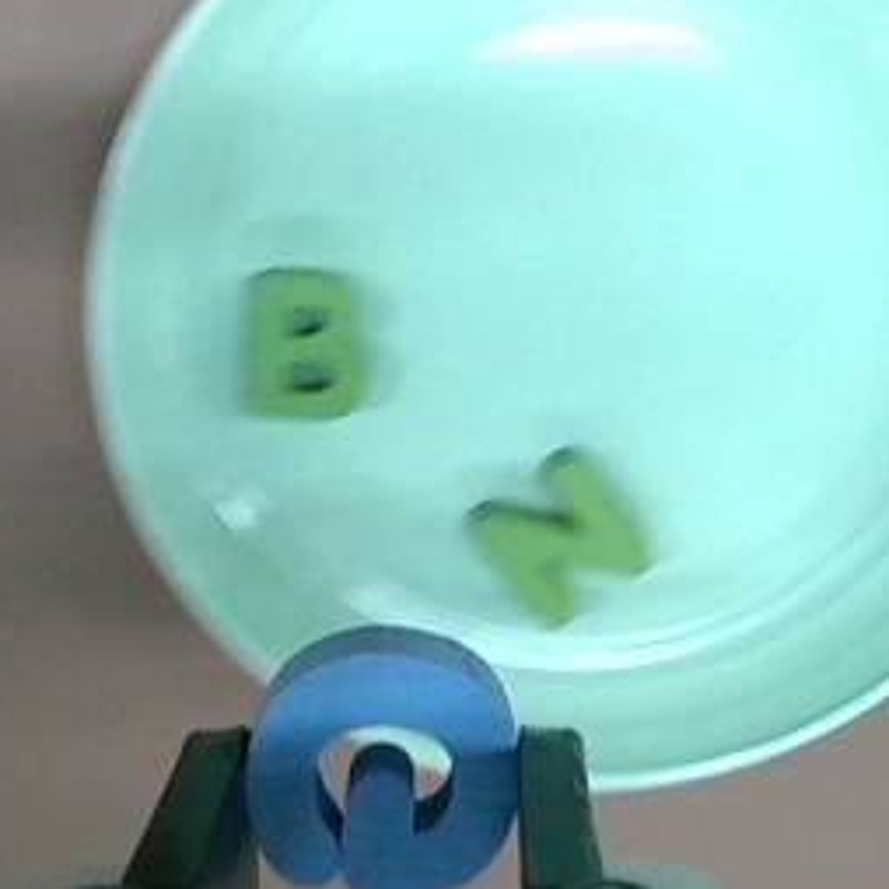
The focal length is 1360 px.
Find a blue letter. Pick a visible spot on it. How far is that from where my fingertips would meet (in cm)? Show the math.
Where the fingertips would meet: pixel (380, 803), depth ≈ 16.4 cm
Blue letter: pixel (379, 768), depth ≈ 14.9 cm
Ahead = object depth - fingertip depth = 14.9 - 16.4 = -1.5 cm
Right of the fingertips ≈ 0.1 cm
Down from the fingertips ≈ -0.9 cm
Distance = sqrt(ahead^2 + right^2 + down^2) = sqrt((-1.5)^2 + 0.1^2 + (-0.9)^2) = 1.8 cm
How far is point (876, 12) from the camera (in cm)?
26.5
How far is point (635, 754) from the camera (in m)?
0.29
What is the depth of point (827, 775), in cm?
31.6
